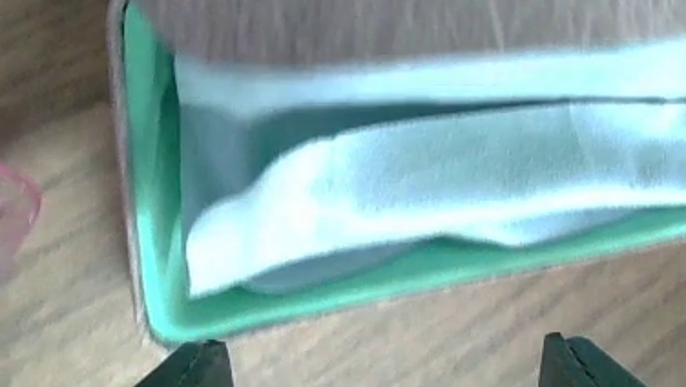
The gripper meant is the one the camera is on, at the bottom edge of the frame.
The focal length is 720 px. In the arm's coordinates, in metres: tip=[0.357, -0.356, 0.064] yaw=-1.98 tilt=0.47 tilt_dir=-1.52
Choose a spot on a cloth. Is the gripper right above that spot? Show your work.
Cloth: pixel (325, 168)
Spot straight below the gripper: (297, 266)
Gap right in the picture ≈ 0.006 m
Gap up in the picture ≈ 0.019 m
Picture right, in the arm's axes = (cos(yaw), sin(yaw)) = (cos(-1.98), sin(-1.98)) = (-0.398, -0.917)
Picture up, in the arm's axes = (-sin(yaw), cos(yaw)) = (0.917, -0.398)
Move = gap right * picture right + gap up * picture up = 0.006 * (-0.398, -0.917) + 0.019 * (0.917, -0.398) = (0.015, -0.013) m
Target = tip + move = (0.357, -0.356) + (0.015, -0.013) = (0.372, -0.369) m
Length of the move = sqrt(0.015^2 + (-0.013)^2) = 0.01985 m
Lined up (within 0.02 m)? 0.01985 < 0.02, so yes
